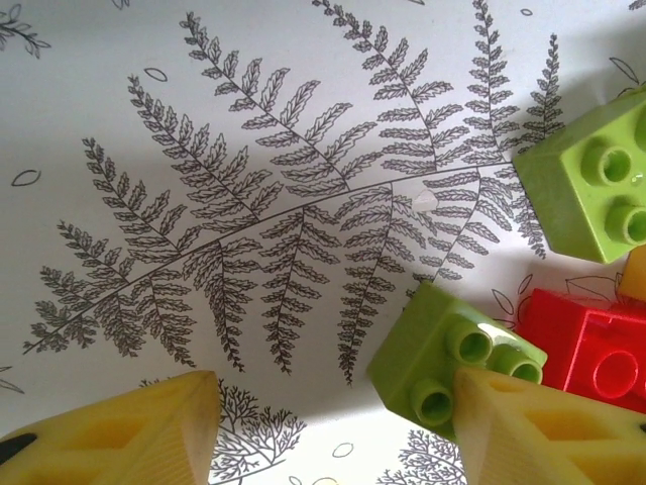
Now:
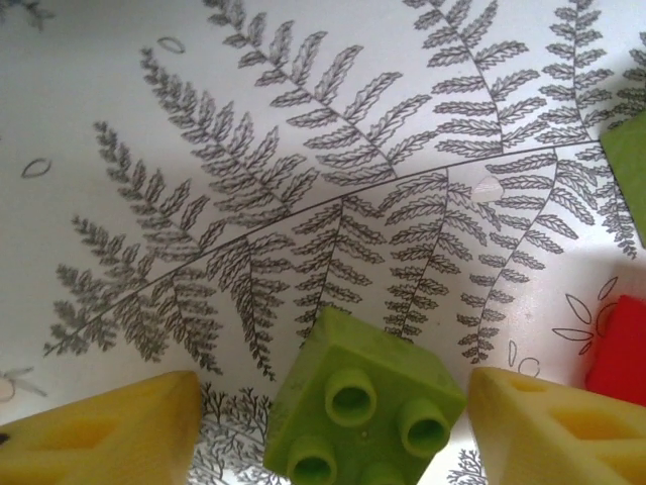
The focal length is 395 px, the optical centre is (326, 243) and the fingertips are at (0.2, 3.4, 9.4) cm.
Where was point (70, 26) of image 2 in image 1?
[65, 55]
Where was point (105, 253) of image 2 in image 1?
[88, 255]
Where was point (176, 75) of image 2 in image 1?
[159, 99]
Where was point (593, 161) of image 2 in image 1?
[508, 178]
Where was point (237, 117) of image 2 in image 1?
[212, 137]
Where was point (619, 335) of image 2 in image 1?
[534, 322]
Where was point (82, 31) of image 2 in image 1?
[76, 59]
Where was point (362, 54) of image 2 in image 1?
[320, 87]
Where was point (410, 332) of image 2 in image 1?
[363, 325]
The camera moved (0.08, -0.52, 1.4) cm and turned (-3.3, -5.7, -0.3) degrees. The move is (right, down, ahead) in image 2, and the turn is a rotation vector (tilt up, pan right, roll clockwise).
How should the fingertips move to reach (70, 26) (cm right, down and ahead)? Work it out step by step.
In image 1: (65, 55)
Lens distortion: small
With the camera's turn undone = (65, 55) rotated by (3.3, 5.7, 0.3) degrees = (113, 37)
Disparity in x = 113 - 70 = 43 px
Pixels from centre = 113 - 326 = -213 px
Depth = (focal length * move right - pixels from centre * move ahead) / disparity = (395 * 0.08 - (-213) * 1.4) / 43 = (31.6 - (-298.2)) / 43 = 329.8 / 43 = 7.7 cm
Right of the camera ~ -5.1 cm
Down from the camera ~ -4.3 cm
Offset = (right, down, depth) - fingertips = (-5.1, -4.3, 7.7) - (0.2, 3.4, 9.4) = (-5.3, -7.7, -1.7) cm
Would the fingertips close on that exact spot? no
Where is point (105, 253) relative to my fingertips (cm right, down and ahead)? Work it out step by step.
In image 1: (88, 255)
Lens distortion: small
With the camera's turn undone = (88, 255) rotated by (3.3, 5.7, 0.3) degrees = (139, 231)
Disparity in x = 139 - 105 = 34 px
Pixels from centre = 139 - 326 = -187 px
Depth = (focal length * move right - pixels from centre * move ahead) / disparity = (395 * 0.08 - (-187) * 1.4) / 34 = (31.6 - (-261.8)) / 34 = 293.4 / 34 = 8.6 cm
Right of the camera = (x - centre x) * depth / focal length = (105 - 326) * 8.6 / 395 = -4.8 cm
Down from the camera = (y - centre y) * depth / focal length = (253 - 243) * 8.6 / 395 = 0.2 cm
Offset = (right, down, depth) - fingertips = (-4.8, 0.2, 8.6) - (0.2, 3.4, 9.4) = (-5.0, -3.2, -0.8) cm
Would the fingertips close on that exact spot? no
